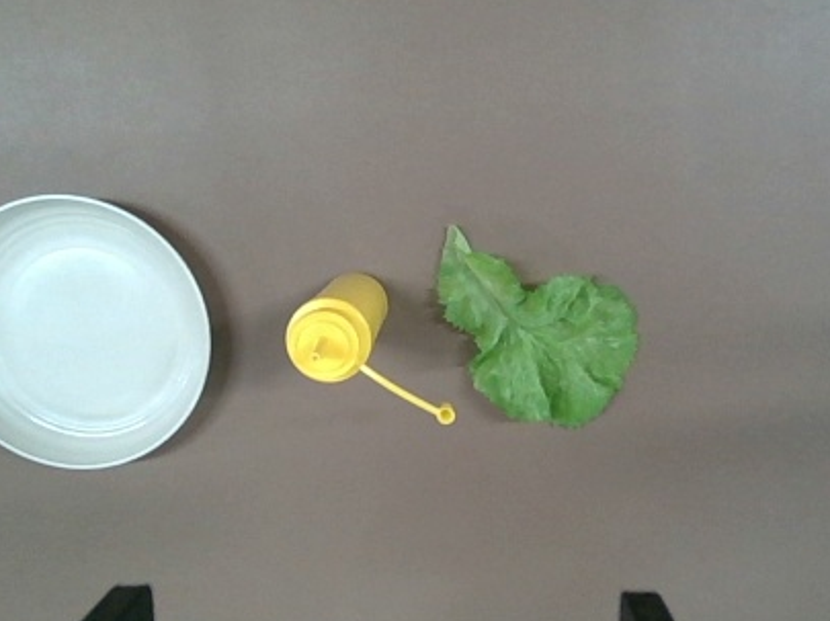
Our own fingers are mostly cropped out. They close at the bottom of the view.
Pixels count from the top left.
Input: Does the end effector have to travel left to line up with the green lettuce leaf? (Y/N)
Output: N.
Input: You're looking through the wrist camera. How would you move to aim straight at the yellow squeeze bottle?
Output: 4.7 centimeters to the left / 2.5 centimeters up.
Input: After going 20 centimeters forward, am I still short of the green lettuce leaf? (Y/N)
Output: Y.
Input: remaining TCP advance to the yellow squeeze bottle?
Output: ~26.7 centimeters.
